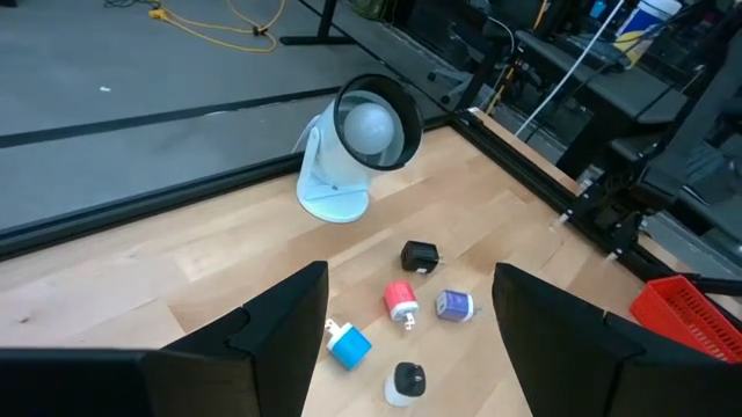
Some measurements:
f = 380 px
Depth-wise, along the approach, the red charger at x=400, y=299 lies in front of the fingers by 10.6 in.
